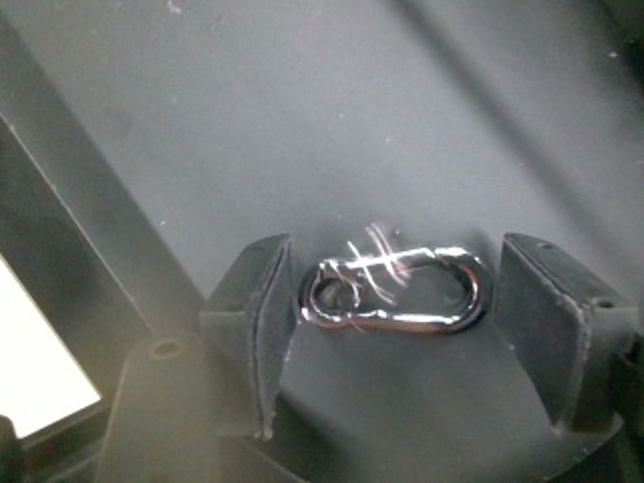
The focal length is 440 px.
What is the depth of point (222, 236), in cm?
11.8
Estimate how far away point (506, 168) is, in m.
0.12
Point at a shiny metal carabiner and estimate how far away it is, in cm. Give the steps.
Pixel: (353, 272)
Opposite edges: (300, 289), (492, 289)
Size in the image = 492 − 300 = 192 px
Actual size ≈ 4.2 cm
Distance = focal length × actual size / size in the image = 440 × 4.2 / 192 = 9.6 cm
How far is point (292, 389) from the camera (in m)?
0.12
